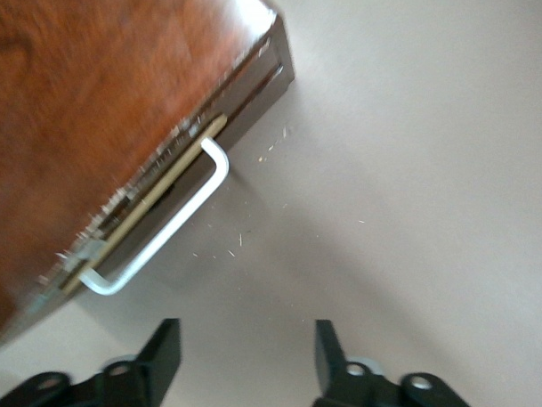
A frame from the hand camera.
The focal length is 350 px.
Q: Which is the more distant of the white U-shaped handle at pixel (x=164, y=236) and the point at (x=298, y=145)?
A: Looks like the point at (x=298, y=145).
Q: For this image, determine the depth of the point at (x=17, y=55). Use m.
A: That's 0.21 m.
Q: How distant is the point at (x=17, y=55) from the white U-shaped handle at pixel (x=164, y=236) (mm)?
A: 150 mm
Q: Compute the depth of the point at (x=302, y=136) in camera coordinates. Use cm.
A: It's about 40 cm away.
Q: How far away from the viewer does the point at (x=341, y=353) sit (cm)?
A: 13 cm from the camera.
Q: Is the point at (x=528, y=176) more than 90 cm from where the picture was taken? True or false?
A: false
